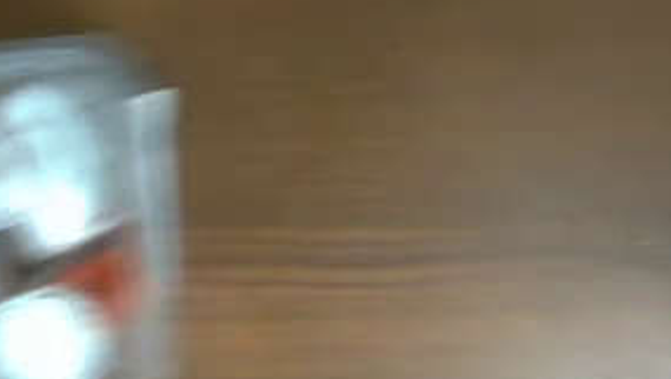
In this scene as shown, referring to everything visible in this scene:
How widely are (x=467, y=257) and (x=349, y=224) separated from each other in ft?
0.185

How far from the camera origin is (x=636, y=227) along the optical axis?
0.369 metres

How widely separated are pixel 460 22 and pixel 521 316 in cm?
13.9

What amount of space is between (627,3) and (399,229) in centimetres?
14.1

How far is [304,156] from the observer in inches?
14.03

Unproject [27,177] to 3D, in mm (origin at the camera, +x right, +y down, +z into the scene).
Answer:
(-106, -4, 250)

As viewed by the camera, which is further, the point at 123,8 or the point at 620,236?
the point at 620,236

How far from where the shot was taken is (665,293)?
0.374 metres

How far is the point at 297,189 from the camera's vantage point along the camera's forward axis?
1.176 ft

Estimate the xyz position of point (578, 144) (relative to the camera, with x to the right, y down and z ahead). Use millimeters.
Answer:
(107, -20, 362)

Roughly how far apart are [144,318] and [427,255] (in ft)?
0.453

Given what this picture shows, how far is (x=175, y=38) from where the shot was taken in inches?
13.61

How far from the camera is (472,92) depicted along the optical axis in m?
0.356

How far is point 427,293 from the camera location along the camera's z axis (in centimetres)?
36.8

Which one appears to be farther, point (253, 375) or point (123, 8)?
point (253, 375)

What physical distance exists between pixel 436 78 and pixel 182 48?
0.117 metres

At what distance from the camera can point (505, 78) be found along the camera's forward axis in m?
0.356

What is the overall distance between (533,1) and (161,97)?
17.3 centimetres

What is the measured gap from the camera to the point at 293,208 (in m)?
0.360

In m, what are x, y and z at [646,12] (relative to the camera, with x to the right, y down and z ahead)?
(0.135, -0.078, 0.355)

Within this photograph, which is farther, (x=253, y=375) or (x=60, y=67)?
(x=253, y=375)
